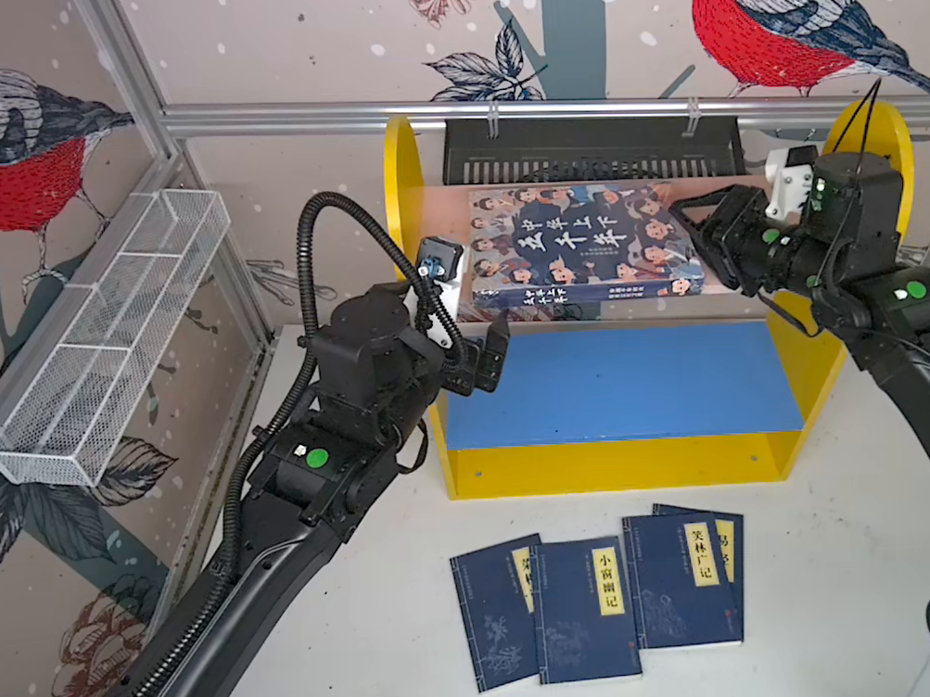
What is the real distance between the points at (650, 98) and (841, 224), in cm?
50.2
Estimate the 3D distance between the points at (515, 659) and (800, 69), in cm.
87.2
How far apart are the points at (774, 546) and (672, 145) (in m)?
0.586
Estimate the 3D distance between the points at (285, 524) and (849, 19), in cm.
91.0
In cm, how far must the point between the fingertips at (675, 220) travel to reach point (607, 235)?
7.4
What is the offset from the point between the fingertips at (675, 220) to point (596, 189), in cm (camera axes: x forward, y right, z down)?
5.1, -8.1, -4.7
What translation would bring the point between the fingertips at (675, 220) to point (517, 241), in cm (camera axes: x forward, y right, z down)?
-0.8, -16.8, 2.5
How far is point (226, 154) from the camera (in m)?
0.992
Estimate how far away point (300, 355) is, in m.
1.226
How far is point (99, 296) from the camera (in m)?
0.782
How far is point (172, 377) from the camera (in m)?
1.004
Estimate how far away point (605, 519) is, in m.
0.981
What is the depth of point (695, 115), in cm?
91.9
